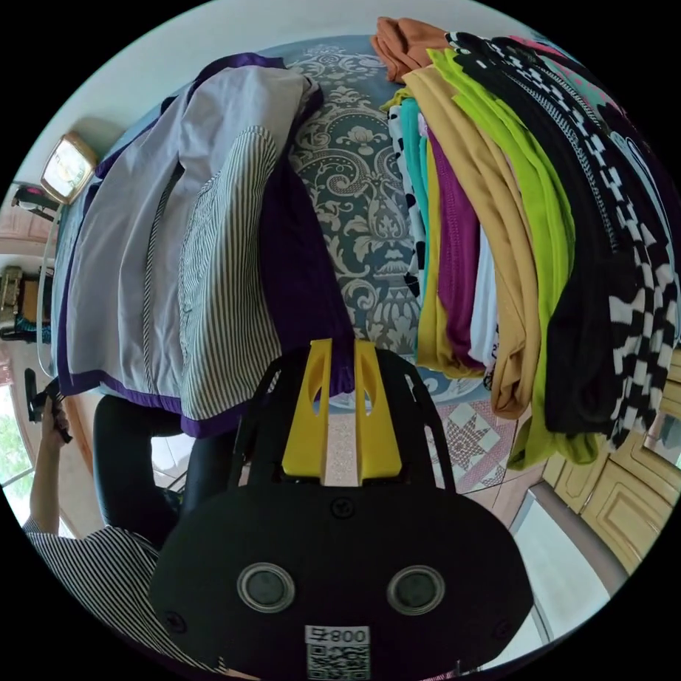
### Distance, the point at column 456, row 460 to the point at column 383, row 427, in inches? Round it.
42

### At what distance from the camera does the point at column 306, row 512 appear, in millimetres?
41

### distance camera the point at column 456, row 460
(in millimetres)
809

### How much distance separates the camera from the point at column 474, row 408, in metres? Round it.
0.78

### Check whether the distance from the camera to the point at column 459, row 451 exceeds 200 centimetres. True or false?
false

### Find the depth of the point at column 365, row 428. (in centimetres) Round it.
7

